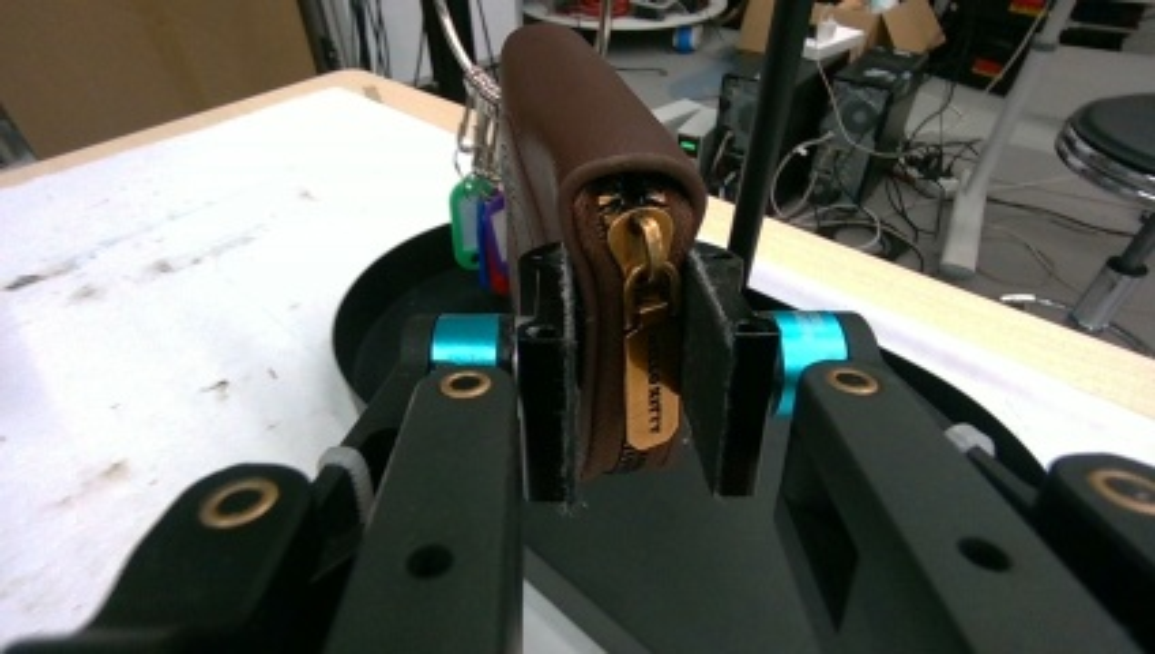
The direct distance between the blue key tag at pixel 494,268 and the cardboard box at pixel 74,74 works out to 171.7 cm.
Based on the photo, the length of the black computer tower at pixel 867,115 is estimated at 39.6 cm.
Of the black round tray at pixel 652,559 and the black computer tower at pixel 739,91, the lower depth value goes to the black round tray.
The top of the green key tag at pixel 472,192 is 7.0 cm above the table.
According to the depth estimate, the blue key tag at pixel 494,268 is 28.0 cm from the camera.
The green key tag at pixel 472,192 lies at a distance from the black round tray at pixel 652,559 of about 17.0 cm.
